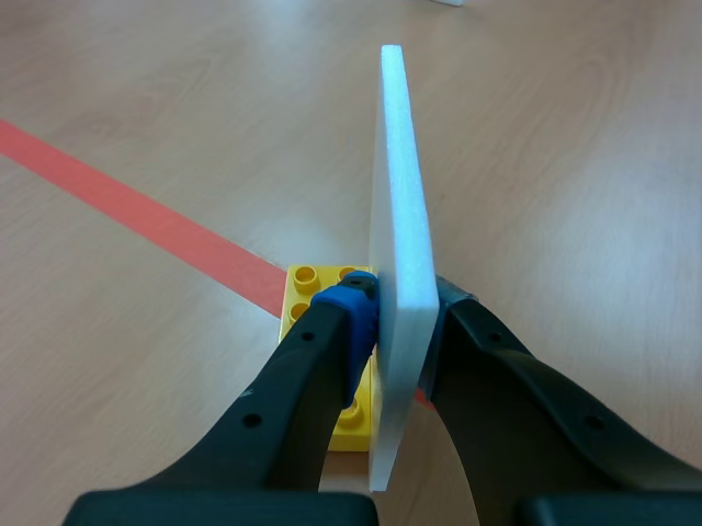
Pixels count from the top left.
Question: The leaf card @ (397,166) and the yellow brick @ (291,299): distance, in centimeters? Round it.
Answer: roughly 8 cm

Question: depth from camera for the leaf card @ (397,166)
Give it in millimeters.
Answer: I'd estimate 96 mm.

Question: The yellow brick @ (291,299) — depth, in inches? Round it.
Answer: Approximately 6 in.

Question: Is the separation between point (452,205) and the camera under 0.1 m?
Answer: no

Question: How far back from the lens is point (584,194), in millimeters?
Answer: Maybe 199 mm.

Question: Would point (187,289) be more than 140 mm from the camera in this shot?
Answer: yes

